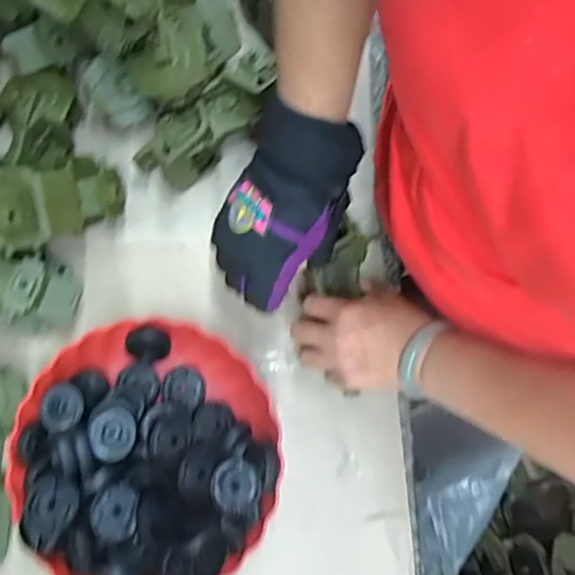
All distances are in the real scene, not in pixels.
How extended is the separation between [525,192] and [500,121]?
1.23 inches

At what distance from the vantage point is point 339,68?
414mm

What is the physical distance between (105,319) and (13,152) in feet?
0.641

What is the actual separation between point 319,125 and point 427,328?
187 millimetres

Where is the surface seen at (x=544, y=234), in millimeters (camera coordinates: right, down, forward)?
(104, -22, 239)

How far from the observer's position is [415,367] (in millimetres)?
470

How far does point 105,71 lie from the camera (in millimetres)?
551

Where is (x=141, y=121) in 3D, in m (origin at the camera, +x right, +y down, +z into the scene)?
(-0.159, -0.181, 0.591)

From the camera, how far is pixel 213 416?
54.8cm

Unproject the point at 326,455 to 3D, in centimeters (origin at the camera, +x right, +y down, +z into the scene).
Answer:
(3.7, 16.4, 57.6)

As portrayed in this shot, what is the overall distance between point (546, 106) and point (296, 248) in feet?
0.911

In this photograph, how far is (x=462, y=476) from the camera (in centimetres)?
72.1

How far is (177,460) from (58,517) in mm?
107

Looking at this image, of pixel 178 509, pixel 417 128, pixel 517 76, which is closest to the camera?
pixel 517 76

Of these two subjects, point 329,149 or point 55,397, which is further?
point 55,397

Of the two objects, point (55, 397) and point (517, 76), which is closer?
point (517, 76)

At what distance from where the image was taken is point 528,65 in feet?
0.675

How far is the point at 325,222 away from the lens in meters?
0.466

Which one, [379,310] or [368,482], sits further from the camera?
[368,482]

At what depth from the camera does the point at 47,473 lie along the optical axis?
1.644 feet

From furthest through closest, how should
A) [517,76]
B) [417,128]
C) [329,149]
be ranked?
1. [329,149]
2. [417,128]
3. [517,76]

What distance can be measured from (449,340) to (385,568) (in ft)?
0.779

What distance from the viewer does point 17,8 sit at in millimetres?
506
